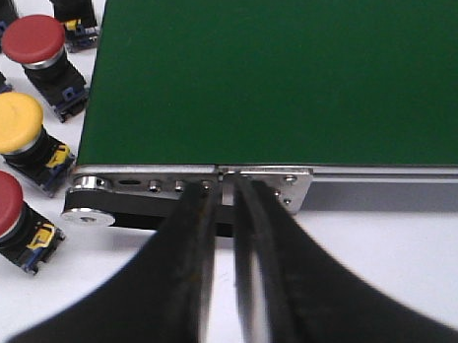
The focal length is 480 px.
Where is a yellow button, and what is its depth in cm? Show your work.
Pixel: (9, 121)
Opposite edges: (7, 92), (7, 153)
Size in the image = 153 - 92 = 61 px
Physical size ≈ 3.7 cm
Distance from the camera = focal length × physical size / size in the image = 480 × 3.7 / 61 = 29.1 cm
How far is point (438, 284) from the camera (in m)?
0.295
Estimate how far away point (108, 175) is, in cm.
26.1
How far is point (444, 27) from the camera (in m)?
0.307
